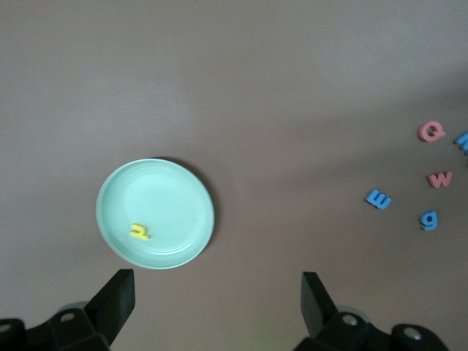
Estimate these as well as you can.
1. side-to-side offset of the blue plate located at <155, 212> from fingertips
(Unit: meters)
Left 0.133 m
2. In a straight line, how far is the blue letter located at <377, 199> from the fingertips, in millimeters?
411 mm
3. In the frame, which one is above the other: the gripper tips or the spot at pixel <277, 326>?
The gripper tips
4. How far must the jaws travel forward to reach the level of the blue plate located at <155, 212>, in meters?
0.336 m
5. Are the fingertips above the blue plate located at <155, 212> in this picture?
No
